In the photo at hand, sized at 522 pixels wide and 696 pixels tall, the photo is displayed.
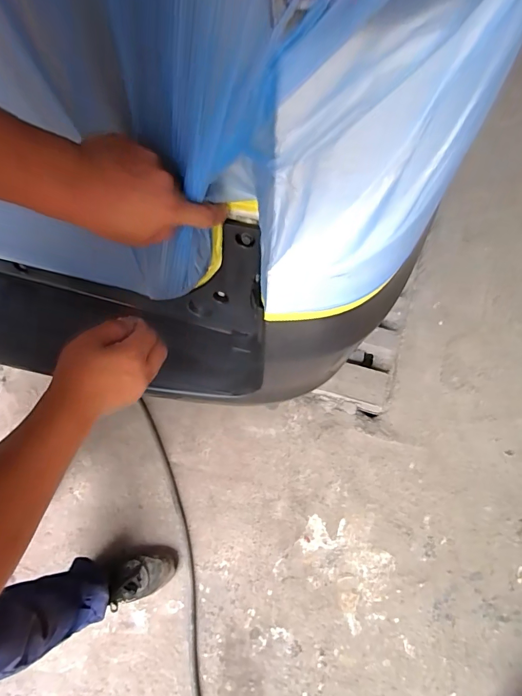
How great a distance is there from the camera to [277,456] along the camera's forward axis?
1012mm

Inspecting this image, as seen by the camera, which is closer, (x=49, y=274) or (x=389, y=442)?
(x=49, y=274)

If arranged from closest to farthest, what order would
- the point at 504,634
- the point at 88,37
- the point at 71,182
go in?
the point at 71,182
the point at 88,37
the point at 504,634

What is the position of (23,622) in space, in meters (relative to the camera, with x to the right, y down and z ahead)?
(-0.354, 0.412, 0.526)

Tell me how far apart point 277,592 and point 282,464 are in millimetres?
315

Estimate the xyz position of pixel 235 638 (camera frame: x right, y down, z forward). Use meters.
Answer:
(-0.061, 0.703, 0.834)

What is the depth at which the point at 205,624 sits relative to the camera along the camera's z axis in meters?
0.85

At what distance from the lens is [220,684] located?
80.6 centimetres

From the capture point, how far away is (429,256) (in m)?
1.29

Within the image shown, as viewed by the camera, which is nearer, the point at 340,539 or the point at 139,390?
the point at 139,390

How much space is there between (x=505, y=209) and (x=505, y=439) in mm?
784

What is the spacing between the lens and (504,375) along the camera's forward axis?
1.07 metres

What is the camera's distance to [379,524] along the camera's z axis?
0.93 meters

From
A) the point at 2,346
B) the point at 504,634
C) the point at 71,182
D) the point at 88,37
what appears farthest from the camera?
the point at 504,634

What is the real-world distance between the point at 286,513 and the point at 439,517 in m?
0.39

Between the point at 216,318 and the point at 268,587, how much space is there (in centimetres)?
67.5

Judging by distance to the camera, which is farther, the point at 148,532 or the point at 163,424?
the point at 163,424

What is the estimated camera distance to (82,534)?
94.3 cm

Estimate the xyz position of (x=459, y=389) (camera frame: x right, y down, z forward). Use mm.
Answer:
(543, 132, 1078)

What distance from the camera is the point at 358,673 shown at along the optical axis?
79.8 centimetres

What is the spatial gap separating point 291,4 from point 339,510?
954mm

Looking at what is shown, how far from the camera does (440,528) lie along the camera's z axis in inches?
36.25

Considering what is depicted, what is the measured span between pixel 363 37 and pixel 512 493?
1.08 metres
